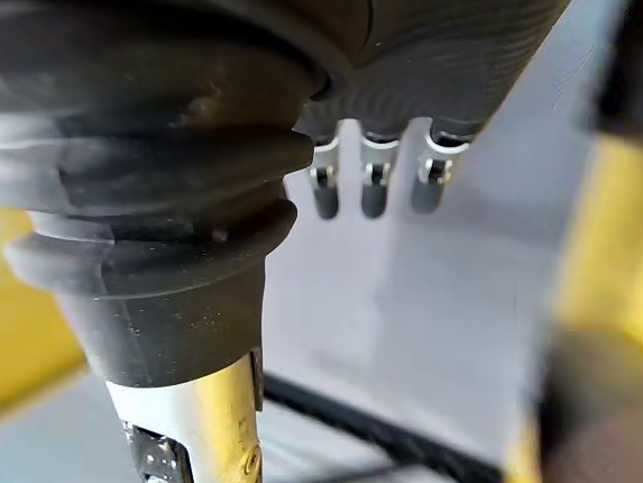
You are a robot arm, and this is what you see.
The depth of pixel (375, 58) is 7 centimeters.
Of pixel (409, 116) and pixel (244, 212), the more distant from the viewpoint is pixel (409, 116).
Of the pair pixel (152, 481) and pixel (295, 62), the one farther out is pixel (152, 481).
The z-distance from the camera to pixel (154, 435) is 8 centimeters.
The distance from pixel (409, 116) to pixel (152, 481) is 13 centimeters.
From where the picture was taken, pixel (425, 100) is about 10 centimeters away.
